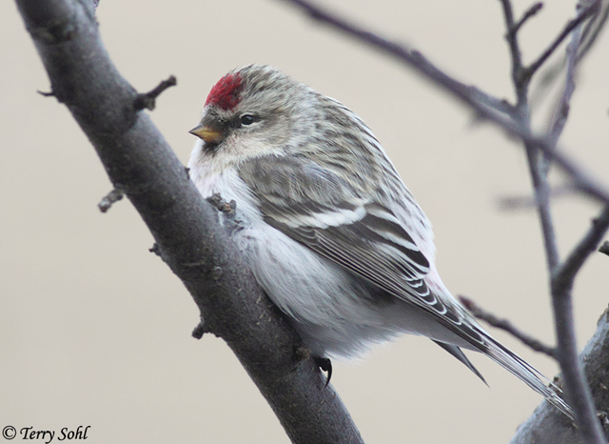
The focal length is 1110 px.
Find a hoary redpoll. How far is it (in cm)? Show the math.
Pixel: (331, 222)
Edge pixels: (211, 90), (568, 413)
Size in the image = √((568 − 211)² + (413 − 90)²) = 481 px
Real size ≈ 12.4 cm
Distance from the camera = focal length × real size ÷ size in the image = 1110 × 12.4 ÷ 481 = 28.6 cm
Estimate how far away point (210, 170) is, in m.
0.309
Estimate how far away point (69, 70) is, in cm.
20.8
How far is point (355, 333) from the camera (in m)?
0.286
